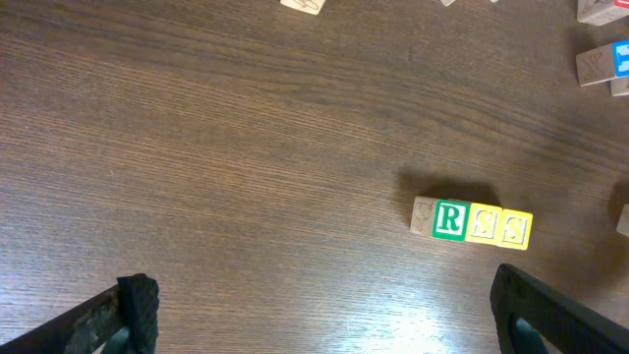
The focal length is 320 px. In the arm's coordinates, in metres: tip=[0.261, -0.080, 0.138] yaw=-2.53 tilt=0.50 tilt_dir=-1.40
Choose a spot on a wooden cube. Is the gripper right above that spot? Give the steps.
Wooden cube: pixel (603, 62)
Going straight down, the gripper lands at: (268, 220)
Error right in the image ≈ 0.294 m
Error up in the image ≈ 0.139 m
Image right, in the arm's axes = (cos(yaw), sin(yaw)) = (cos(-2.53), sin(-2.53)) = (-0.819, -0.574)
Image up, in the arm's axes = (-sin(yaw), cos(yaw)) = (0.574, -0.819)
Move = error right × image right + error up × image up = 0.294 × (-0.819, -0.574) + 0.139 × (0.574, -0.819) = (-0.161, -0.283) m
Target = tip + move = (0.261, -0.080) + (-0.161, -0.283) = (0.100, -0.363) m
Length of the move = √((-0.161)² + (-0.283)²) = 0.326 m
Lined up (within 0.02 m)? 0.326 ≥ 0.02, so no
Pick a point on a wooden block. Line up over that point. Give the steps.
Wooden block: pixel (516, 220)
Going straight down, the gripper lands at: (268, 220)
Error right in the image ≈ 0.195 m
Error up in the image ≈ 0.000 m
Image right, in the arm's axes = (cos(yaw), sin(yaw)) = (cos(-2.53), sin(-2.53)) = (-0.819, -0.574)
Image up, in the arm's axes = (-sin(yaw), cos(yaw)) = (0.574, -0.819)
Move = error right × image right + error up × image up = 0.195 × (-0.819, -0.574) + 0.000 × (0.574, -0.819) = (-0.160, -0.112) m
Target = tip + move = (0.261, -0.080) + (-0.160, -0.112) = (0.101, -0.192) m
Length of the move = √((-0.160)² + (-0.112)²) = 0.195 m
Lined up to begin with (within 0.02 m)? 0.195 ≥ 0.02, so no
